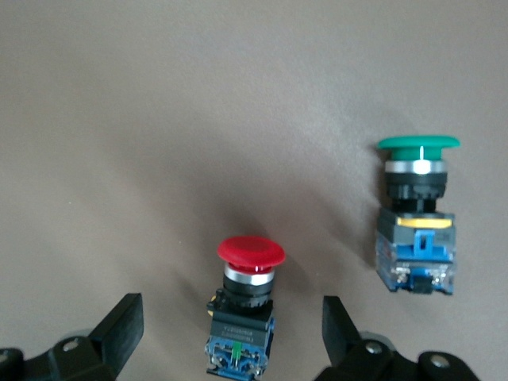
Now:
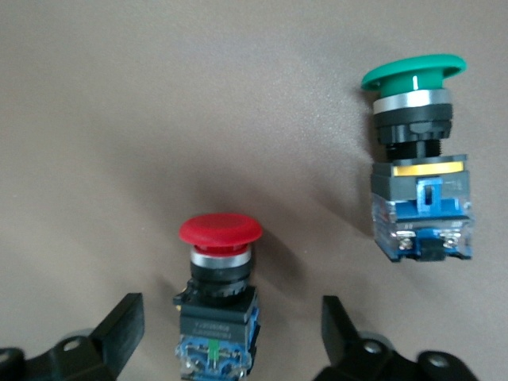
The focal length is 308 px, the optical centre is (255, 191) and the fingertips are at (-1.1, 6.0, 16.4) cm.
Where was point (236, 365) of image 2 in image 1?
[255, 364]
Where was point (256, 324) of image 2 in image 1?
[271, 331]
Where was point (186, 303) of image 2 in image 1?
[217, 310]
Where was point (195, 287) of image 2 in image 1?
[224, 297]
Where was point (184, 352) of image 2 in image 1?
[211, 350]
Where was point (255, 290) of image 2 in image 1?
[273, 302]
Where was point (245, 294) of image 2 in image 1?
[267, 306]
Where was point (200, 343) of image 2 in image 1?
[226, 343]
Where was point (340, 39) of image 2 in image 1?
[362, 104]
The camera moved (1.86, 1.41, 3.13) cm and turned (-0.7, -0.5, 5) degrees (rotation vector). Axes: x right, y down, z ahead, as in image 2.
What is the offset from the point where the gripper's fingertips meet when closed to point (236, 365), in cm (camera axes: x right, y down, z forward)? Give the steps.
Match in image 1: (255, 364)
Lens distortion: small
Corrected for the turn = (255, 364) rotated by (0.7, 0.5, -5) degrees = (272, 358)
Shift in x = 272 − 236 = 36 px
Pixels from centre = 272 − 255 = 17 px
Depth = (focal length × move right − pixels from centre × move ahead) / shift = (308 × 1.86 − 17 × 3.13) / 36 = (572.88 − 53.21) / 36 = 519.67 / 36 = 14.4 cm
Right of the camera = (x − centre x) × depth / focal length = (236 − 255) × 14.4 / 308 = -0.9 cm
Down from the camera = (y − centre y) × depth / focal length = (365 − 191) × 14.4 / 308 = 8.1 cm
From the fingertips = (right, down, depth) − fingertips = (-0.9, 8.1, 14.4) − (-1.1, 6.0, 16.4) = (0.2, 2.1, -2.0) cm
If I closed now, would that point be between the fingertips? no
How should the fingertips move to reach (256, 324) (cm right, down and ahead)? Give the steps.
Match in image 1: (271, 331)
Lens distortion: small
Corrected for the turn = (271, 331) rotated by (0.7, 0.5, -5) degrees = (286, 325)
Shift in x = 286 − 256 = 30 px
Pixels from centre = 286 − 255 = 31 px
Depth = (focal length × move right − pixels from centre × move ahead) / shift = (308 × 1.86 − 31 × 3.13) / 30 = (572.88 − 97.03) / 30 = 475.85 / 30 = 15.9 cm
Right of the camera = (x − centre x) × depth / focal length = (256 − 255) × 15.9 / 308 = 0.1 cm
Down from the camera = (y − centre y) × depth / focal length = (324 − 191) × 15.9 / 308 = 6.9 cm
From the fingertips = (right, down, depth) − fingertips = (0.1, 6.9, 15.9) − (-1.1, 6.0, 16.4) = (1.2, 0.9, -0.5) cm
If I closed now, would that point be between the fingertips? yes
